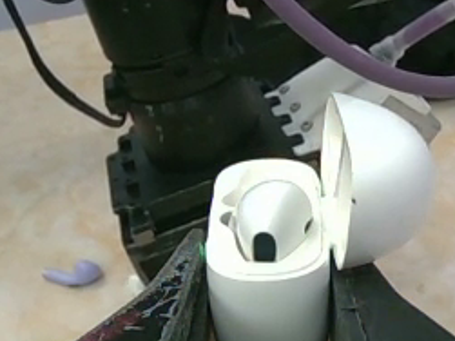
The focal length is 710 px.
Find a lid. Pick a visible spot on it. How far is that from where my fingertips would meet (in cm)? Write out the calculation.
Where the fingertips would meet: pixel (282, 249), depth ≈ 14.9 cm
Lid: pixel (376, 156), depth ≈ 11.3 cm
Ahead = object depth - fingertip depth = 11.3 - 14.9 = -3.6 cm
Right of the fingertips ≈ 1.6 cm
Down from the fingertips ≈ -1.9 cm
Total distance = √(ahead² + right² + down²) = √((-3.6)² + 1.6² + (-1.9)²) = 4.4 cm
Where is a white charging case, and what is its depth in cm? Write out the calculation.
Position in the image: (370, 193)
Edge pixels: (218, 336), (387, 111)
Size in the image = √((387 - 218)² + (336 - 111)²) = 281 px
Actual size ≈ 4.7 cm
Depth = focal length · actual size / size in the image = 710 · 4.7 / 281 = 11.9 cm
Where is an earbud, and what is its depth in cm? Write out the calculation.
Position in the image: (274, 211)
Edge pixels: (236, 234), (311, 207)
Size in the image = √((311 - 236)² + (234 - 207)²) = 80 px
Actual size ≈ 1.3 cm
Depth = focal length · actual size / size in the image = 710 · 1.3 / 80 = 11.5 cm
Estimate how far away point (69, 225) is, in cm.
45.4
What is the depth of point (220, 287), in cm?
11.1
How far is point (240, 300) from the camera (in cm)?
11.0
